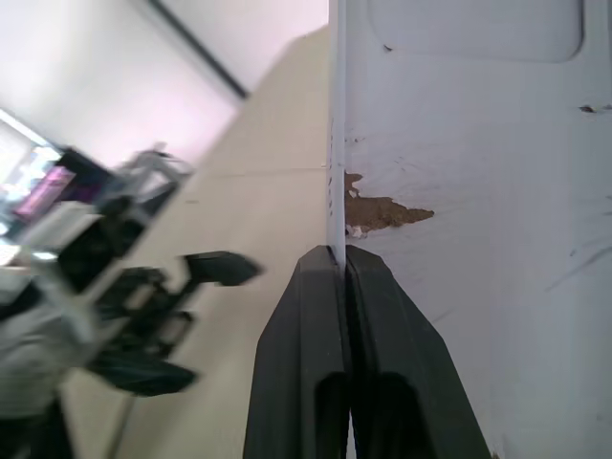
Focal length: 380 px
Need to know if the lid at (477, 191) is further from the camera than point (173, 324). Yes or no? no
